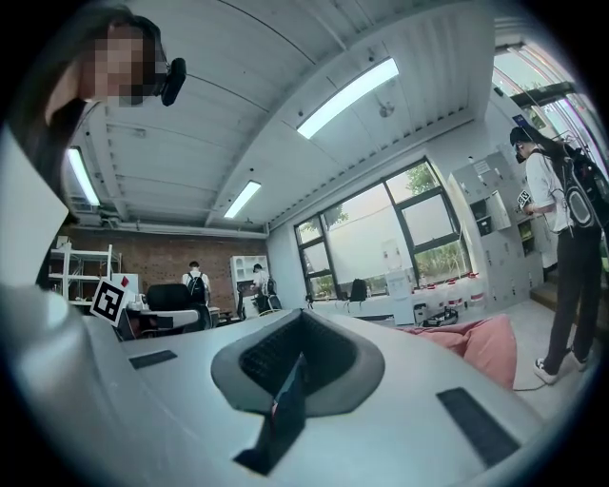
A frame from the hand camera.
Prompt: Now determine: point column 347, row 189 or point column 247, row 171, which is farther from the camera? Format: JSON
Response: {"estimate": "point column 347, row 189"}

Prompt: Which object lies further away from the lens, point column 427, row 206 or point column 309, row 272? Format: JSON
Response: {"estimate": "point column 309, row 272"}

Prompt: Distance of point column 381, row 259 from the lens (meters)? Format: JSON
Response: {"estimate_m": 2.62}

